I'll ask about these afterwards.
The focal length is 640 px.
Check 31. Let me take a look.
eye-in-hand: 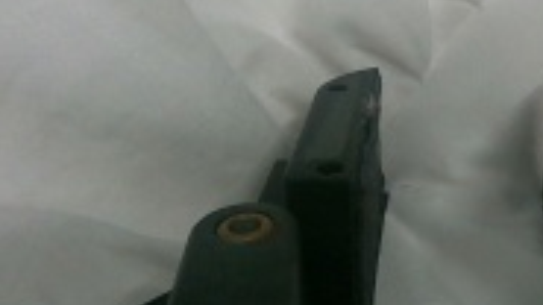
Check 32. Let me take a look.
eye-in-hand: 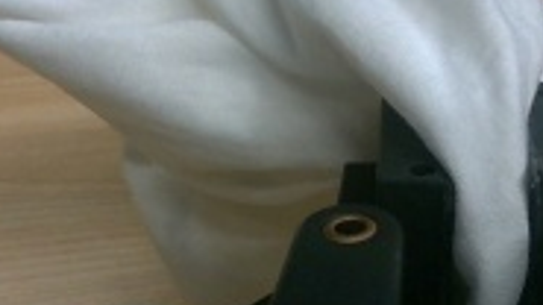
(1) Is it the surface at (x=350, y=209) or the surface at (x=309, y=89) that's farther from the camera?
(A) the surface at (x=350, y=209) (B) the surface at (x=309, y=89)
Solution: B
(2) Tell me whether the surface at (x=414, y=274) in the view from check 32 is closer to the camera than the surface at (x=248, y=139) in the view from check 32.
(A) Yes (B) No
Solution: A
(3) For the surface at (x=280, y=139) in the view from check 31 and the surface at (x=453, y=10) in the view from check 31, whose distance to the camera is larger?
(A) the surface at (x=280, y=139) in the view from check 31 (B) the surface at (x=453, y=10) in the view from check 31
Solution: B
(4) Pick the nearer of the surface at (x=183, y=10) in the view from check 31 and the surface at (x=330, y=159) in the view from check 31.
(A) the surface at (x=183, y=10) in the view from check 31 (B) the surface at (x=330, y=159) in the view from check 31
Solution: B
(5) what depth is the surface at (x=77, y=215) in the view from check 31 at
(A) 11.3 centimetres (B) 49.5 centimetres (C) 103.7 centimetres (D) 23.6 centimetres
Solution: A
